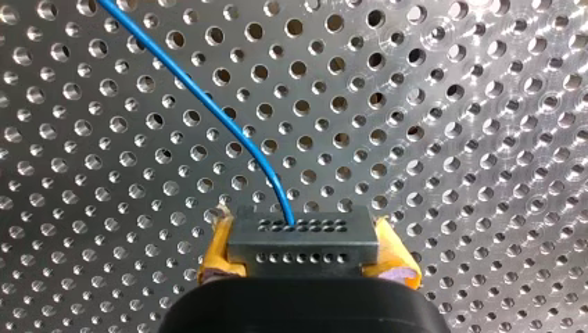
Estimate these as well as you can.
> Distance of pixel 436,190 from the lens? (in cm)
about 24.0 cm
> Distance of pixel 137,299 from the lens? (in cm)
about 27.2 cm
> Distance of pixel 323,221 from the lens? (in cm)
about 12.6 cm
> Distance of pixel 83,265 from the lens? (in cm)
about 26.3 cm
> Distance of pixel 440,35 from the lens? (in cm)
about 20.9 cm
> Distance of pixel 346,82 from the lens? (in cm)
about 21.7 cm
